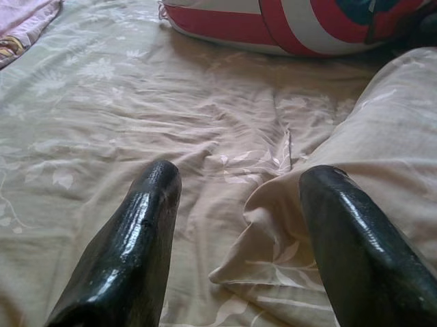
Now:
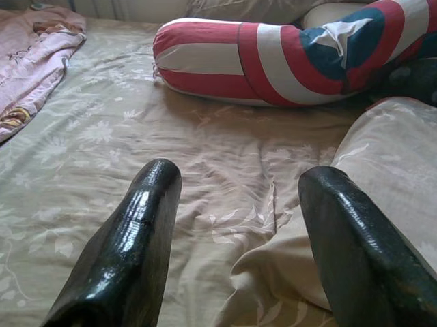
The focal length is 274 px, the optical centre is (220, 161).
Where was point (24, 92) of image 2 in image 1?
[15, 20]
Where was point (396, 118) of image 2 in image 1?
[426, 66]
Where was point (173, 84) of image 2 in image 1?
[181, 25]
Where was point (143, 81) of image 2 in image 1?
[148, 22]
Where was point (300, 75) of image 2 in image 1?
[323, 17]
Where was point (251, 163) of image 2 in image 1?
[265, 109]
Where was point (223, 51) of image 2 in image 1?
out of view
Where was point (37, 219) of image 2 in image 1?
[33, 150]
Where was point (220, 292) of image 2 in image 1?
[233, 231]
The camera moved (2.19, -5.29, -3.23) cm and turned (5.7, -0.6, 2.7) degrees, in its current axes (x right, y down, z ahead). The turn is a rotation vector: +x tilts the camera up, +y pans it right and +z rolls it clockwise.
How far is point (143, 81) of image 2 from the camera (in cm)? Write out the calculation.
Match in image 1: (148, 22)
Lens distortion: small
Corrected for the turn = (148, 22) rotated by (-5.7, 0.6, -2.7) degrees = (149, 58)
Disparity in y = 58 - 81 = -23 px
Pixels from centre = 58 - 161 = -103 px
Depth = (focal length * move down - pixels from centre * move ahead) / disparity = (274 * (-5.29) - (-103) * (-3.23)) / (-23) = (-1449.46 - 332.69) / (-23) = -1782.15 / (-23) = 77.5 cm
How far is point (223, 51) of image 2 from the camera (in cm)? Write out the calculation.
Match in image 1: out of view, so can't triangulate
Estimated depth ~ 59.9 cm
